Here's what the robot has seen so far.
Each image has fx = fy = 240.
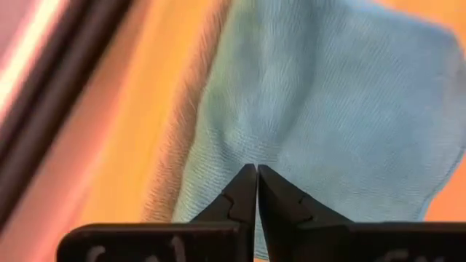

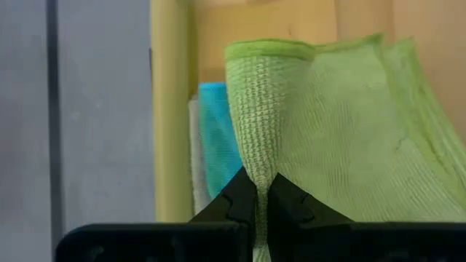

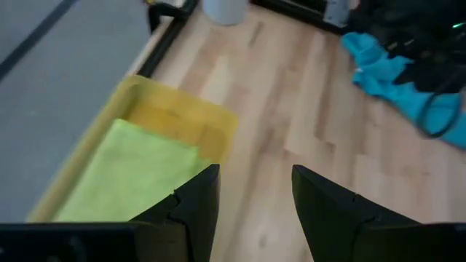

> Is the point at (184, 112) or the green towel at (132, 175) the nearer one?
The green towel at (132, 175)
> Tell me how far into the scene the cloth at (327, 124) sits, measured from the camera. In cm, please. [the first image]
~12.5 centimeters
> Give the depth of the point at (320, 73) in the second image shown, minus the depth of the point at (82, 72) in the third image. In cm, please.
-117.4 centimeters
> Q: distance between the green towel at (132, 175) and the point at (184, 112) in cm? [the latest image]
~14.1 centimeters
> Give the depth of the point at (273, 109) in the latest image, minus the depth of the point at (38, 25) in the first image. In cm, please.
32.4 centimeters
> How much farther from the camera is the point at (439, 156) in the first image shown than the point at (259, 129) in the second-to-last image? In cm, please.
4.6 centimeters
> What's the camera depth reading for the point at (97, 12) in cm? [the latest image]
~153.3 centimeters
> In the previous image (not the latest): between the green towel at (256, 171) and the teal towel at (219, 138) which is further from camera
The teal towel
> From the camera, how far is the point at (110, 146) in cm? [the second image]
~24.4 centimeters
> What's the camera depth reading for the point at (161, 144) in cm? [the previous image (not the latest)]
~17.1 centimeters
